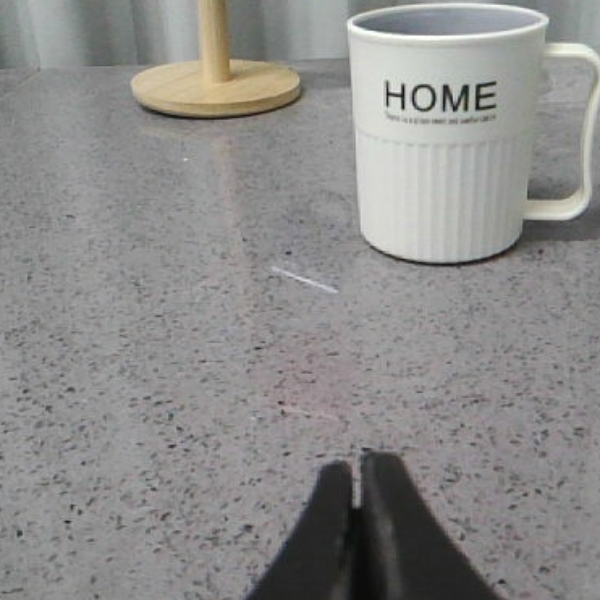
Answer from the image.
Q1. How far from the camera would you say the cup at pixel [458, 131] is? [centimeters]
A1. 31.8

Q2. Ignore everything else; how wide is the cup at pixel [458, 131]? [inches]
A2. 4.0

